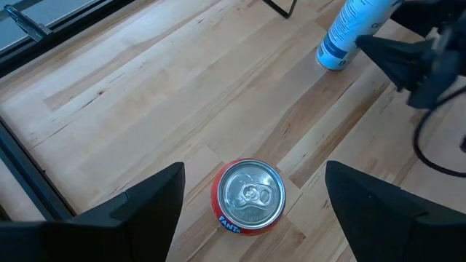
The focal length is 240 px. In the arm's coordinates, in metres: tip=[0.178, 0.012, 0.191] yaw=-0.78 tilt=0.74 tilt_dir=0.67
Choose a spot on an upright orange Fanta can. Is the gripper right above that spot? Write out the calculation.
Upright orange Fanta can: pixel (247, 196)
Where the gripper would land: (236, 196)
Offset right in the image ≈ 0.009 m
Offset up in the image ≈ -0.001 m
Image right, in the arm's axes = (cos(yaw), sin(yaw)) = (cos(-0.78), sin(-0.78)) = (0.711, -0.703)
Image up, in the arm's axes = (-sin(yaw), cos(yaw)) = (0.703, 0.711)
Move = offset right · image right + offset up · image up = 0.009 · (0.711, -0.703) + (-0.001) · (0.703, 0.711) = (0.006, -0.007) m
Goal = tip + move = (0.178, 0.012) + (0.006, -0.007) = (0.184, 0.005) m
Length of the move = √(0.006² + (-0.007)²) = 0.009 m
Lined up (within 0.02 m)? 0.009 < 0.02, so yes
